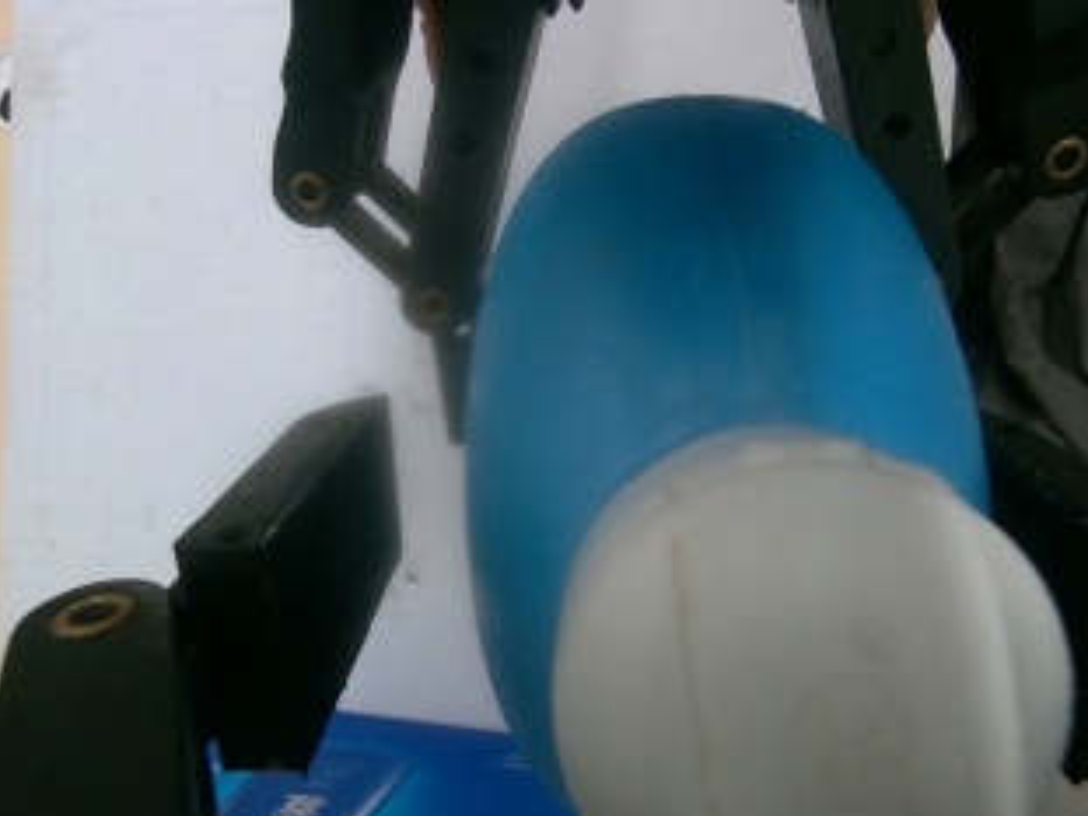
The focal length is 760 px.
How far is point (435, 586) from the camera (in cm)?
40.4
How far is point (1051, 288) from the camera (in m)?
0.489
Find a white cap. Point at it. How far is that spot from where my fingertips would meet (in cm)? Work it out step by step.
Where the fingertips would meet: pixel (639, 471), depth ≈ 11.4 cm
White cap: pixel (813, 681), depth ≈ 4.4 cm
Forward = object depth − fingertip depth = 4.4 − 11.4 = -7.0 cm
Right of the fingertips ≈ 0.4 cm
Down from the fingertips ≈ 0.8 cm
Total distance = √(forward² + right² + down²) = √((-7.0)² + 0.4² + 0.8²) = 7.1 cm
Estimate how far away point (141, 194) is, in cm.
41.8
